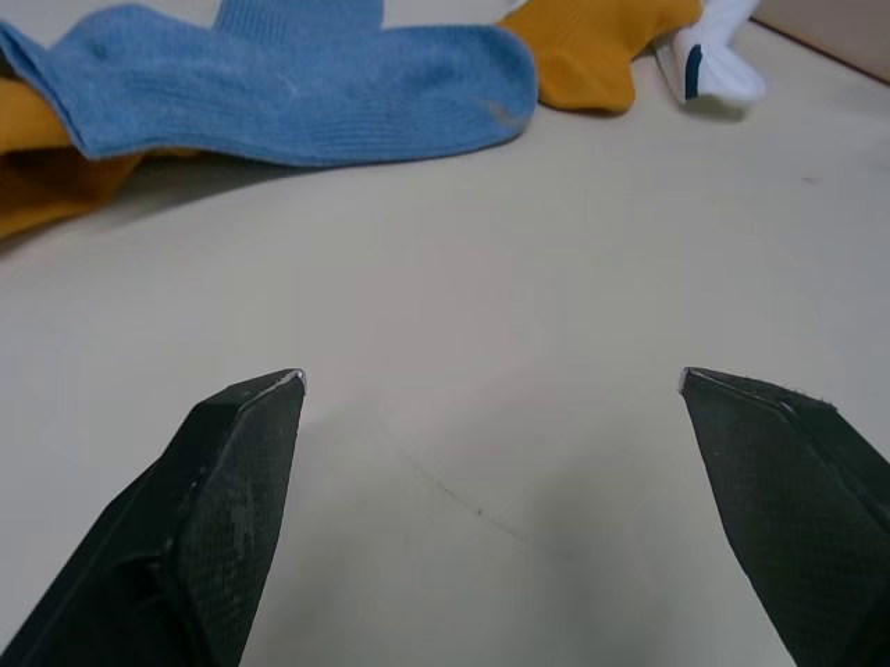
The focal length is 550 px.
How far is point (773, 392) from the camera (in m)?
0.079
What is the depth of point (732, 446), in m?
0.085
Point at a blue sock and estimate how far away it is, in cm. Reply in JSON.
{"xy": [136, 79], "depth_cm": 16.7}
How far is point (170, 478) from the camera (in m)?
0.063
